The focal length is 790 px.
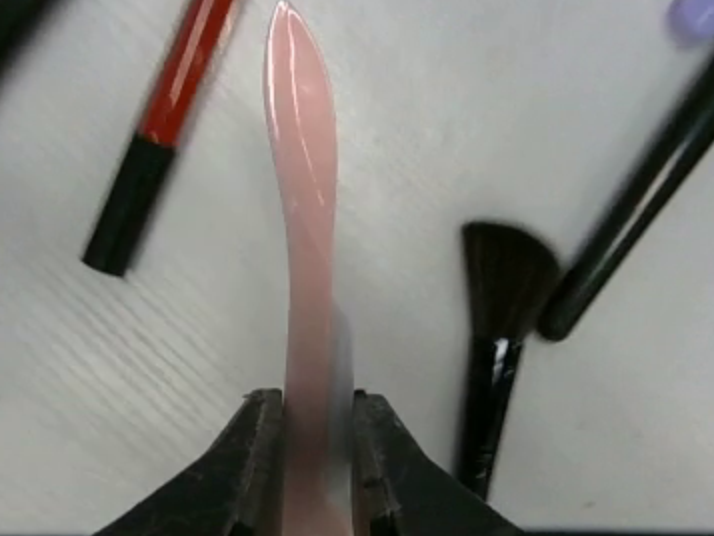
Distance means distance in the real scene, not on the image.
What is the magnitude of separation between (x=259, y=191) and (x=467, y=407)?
95mm

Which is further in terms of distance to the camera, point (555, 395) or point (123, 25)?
point (555, 395)

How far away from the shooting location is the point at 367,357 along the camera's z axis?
9.88 inches

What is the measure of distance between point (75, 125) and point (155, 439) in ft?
0.33

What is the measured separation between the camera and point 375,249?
0.25 metres

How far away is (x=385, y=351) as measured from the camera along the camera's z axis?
252 millimetres

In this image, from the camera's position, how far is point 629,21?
0.26m

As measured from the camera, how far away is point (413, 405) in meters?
0.26

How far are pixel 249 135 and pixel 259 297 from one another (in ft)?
0.17

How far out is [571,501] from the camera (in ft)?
0.86

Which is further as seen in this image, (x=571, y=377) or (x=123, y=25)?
(x=571, y=377)

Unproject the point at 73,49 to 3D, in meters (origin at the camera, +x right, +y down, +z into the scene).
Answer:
(-0.086, -0.066, 0.237)

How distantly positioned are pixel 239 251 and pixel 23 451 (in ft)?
0.31

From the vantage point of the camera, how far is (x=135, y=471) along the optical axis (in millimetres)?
246

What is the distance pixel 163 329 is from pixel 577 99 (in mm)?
150

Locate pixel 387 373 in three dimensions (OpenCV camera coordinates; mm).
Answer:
(9, 34, 253)

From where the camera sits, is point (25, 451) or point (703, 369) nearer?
point (25, 451)

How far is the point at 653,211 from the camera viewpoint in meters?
0.25

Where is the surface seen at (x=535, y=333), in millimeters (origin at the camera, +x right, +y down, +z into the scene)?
(57, 21, 257)

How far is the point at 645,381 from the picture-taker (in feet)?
0.86

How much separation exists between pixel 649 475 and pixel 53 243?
8.20 inches
